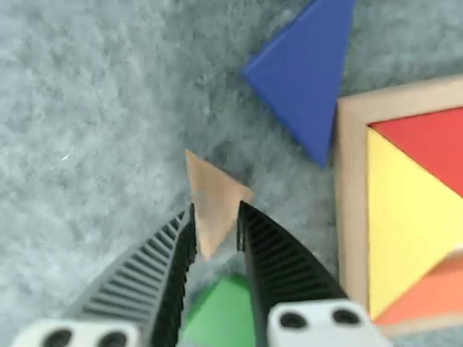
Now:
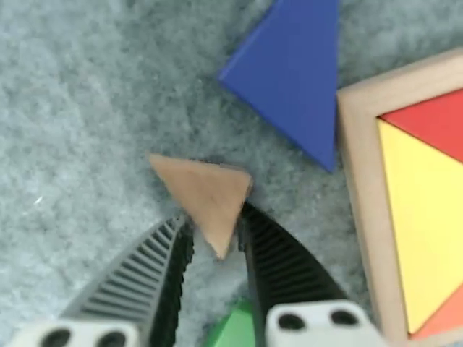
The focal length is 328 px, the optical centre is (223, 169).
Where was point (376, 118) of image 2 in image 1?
[367, 126]
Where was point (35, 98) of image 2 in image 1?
[78, 66]
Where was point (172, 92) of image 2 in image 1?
[200, 79]
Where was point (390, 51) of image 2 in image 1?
[386, 72]
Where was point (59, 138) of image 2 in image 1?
[94, 105]
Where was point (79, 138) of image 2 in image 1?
[111, 107]
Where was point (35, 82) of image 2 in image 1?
[82, 53]
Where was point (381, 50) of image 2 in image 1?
[379, 70]
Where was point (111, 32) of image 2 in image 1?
[156, 20]
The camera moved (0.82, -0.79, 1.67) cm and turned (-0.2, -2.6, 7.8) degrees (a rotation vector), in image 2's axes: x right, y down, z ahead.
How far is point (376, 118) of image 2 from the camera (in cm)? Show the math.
Match in image 1: (367, 126)
Lens distortion: small
Corrected for the turn = (367, 126) rotated by (0.2, 2.6, -7.8) degrees = (378, 103)
Shift in y = 103 − 118 = -15 px
Pixels from centre = 103 − 169 = -66 px
Depth = (focal length × move down − pixels from centre × move ahead) / shift = (328 × (-0.79) − (-66) × 1.67) / (-15) = (-259.12 − (-110.22)) / (-15) = -148.9 / (-15) = 9.9 cm
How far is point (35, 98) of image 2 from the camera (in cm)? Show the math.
Match in image 1: (78, 66)
Lens distortion: small
Corrected for the turn = (78, 66) rotated by (0.2, 2.6, -7.8) degrees = (83, 86)
Shift in x = 83 − 35 = 48 px
Pixels from centre = 83 − 223 = -140 px
Depth = (focal length × move right − pixels from centre × move ahead) / shift = (328 × 0.82 − (-140) × 1.67) / 48 = (268.96 − (-233.8)) / 48 = 502.76 / 48 = 10.5 cm
